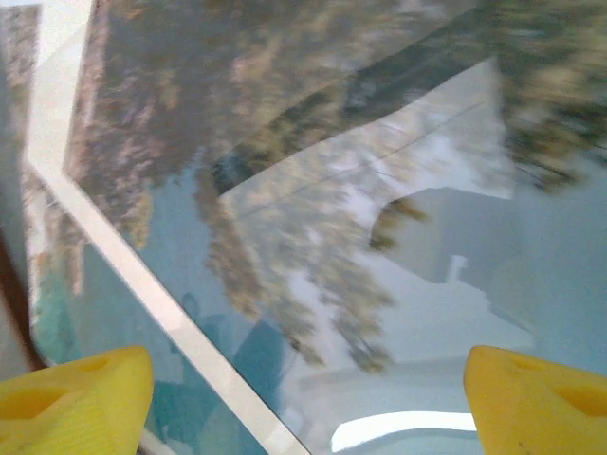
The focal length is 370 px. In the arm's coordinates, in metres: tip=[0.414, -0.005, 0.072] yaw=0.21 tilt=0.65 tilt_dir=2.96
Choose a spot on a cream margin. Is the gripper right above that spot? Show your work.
Cream margin: at (64, 21)
Spot straight below the gripper: (387, 297)
Error right in the image ≈ -0.196 m
Error up in the image ≈ 0.122 m
Image right, in the arm's axes = (cos(yaw), sin(yaw)) = (cos(0.21), sin(0.21)) = (0.978, 0.208)
Image up, in the arm's axes = (-sin(yaw), cos(yaw)) = (-0.208, 0.978)
Move = error right × image right + error up × image up = -0.196 × (0.978, 0.208) + 0.122 × (-0.208, 0.978) = (-0.217, 0.079) m
Target = tip + move = (0.414, -0.005) + (-0.217, 0.079) = (0.197, 0.074) m
Length of the move = √((-0.217)² + 0.079²) = 0.231 m
Lined up (within 0.02 m)? 0.231 ≥ 0.02, so no
